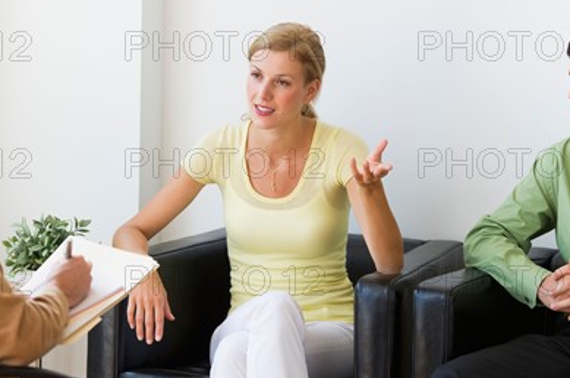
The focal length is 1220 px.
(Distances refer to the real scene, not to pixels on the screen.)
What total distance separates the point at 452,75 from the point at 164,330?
1241 millimetres

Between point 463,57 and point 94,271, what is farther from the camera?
point 463,57

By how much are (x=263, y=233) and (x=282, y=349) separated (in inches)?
19.6

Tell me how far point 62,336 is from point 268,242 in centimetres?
121

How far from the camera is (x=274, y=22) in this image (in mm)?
4049

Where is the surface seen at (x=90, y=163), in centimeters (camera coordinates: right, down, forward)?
(-65, -9, 410)

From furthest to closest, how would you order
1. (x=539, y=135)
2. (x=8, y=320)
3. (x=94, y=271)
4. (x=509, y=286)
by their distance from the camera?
(x=539, y=135), (x=509, y=286), (x=94, y=271), (x=8, y=320)

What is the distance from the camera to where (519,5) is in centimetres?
376

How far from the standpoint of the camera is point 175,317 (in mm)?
3406

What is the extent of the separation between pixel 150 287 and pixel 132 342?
0.65 feet

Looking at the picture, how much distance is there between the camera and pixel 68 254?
2358mm

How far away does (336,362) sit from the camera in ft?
10.3

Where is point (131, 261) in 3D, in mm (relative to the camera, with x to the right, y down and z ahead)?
(-313, 148, 2483)

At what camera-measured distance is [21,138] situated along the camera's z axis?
13.7ft

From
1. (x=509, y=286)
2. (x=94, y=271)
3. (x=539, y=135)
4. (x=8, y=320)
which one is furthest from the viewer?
(x=539, y=135)

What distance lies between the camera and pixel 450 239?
3.90 meters

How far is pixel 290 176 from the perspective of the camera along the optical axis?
3.42 m

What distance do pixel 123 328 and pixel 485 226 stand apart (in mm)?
1015

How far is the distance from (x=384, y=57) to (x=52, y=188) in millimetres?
1216

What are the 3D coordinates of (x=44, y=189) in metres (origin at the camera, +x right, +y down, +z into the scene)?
(-0.82, 0.00, 4.18)

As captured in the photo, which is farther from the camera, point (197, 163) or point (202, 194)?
point (202, 194)

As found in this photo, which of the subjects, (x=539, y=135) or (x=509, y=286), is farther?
(x=539, y=135)

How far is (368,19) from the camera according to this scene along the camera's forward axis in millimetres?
3946
